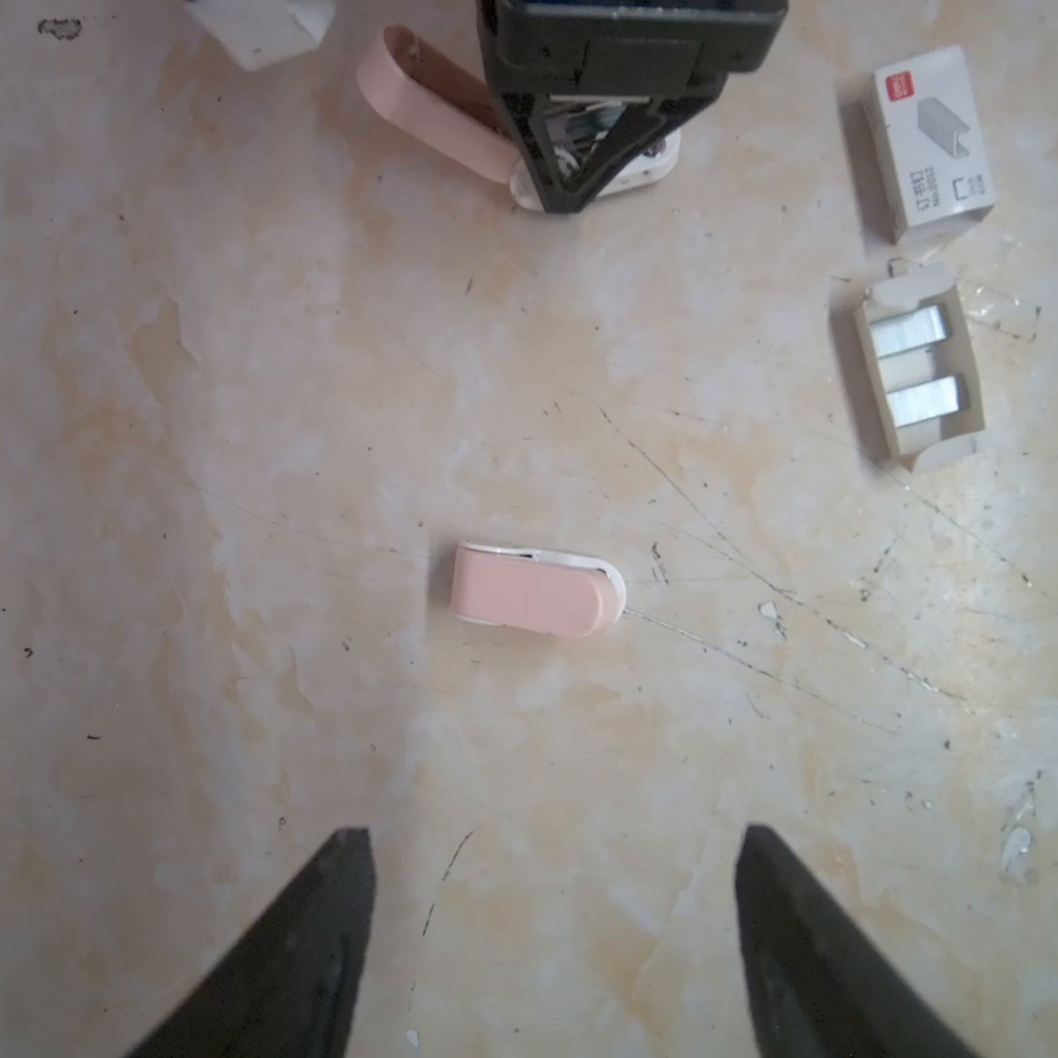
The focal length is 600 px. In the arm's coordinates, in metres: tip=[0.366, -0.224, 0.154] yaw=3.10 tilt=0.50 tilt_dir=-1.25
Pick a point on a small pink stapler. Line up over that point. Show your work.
Small pink stapler: pixel (555, 592)
Going straight down, the gripper lands at: (616, 659)
Offset right in the picture ≈ -0.017 m
Offset up in the picture ≈ 0.029 m
Picture right, in the arm's axes = (cos(yaw), sin(yaw)) = (cos(3.10), sin(3.10)) = (-0.999, 0.042)
Picture up, in the arm's axes = (-sin(yaw), cos(yaw)) = (-0.042, -0.999)
Move = offset right * picture right + offset up * picture up = -0.017 * (-0.999, 0.042) + 0.029 * (-0.042, -0.999) = (0.016, -0.030) m
Goal = tip + move = (0.366, -0.224) + (0.016, -0.030) = (0.382, -0.254) m
Distance to move = sqrt(0.016^2 + (-0.030)^2) = 0.034 m
Lined up before moving (within 0.02 m)? 0.034 >= 0.02, so no
